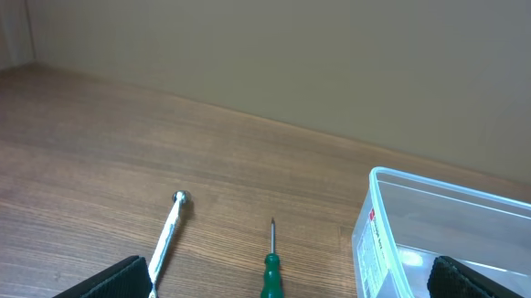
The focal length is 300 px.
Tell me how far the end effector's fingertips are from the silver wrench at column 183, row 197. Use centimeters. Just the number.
27.1
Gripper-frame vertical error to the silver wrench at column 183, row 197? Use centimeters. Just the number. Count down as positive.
10.9
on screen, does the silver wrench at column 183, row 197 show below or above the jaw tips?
Above
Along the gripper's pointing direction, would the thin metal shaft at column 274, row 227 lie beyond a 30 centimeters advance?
Nope
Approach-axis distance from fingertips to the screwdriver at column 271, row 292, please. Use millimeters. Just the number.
115
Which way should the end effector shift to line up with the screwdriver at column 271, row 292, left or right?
left
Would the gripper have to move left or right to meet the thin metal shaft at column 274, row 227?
left
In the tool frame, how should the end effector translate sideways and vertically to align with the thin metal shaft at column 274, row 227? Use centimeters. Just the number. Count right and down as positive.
[-2.2, 14.9]
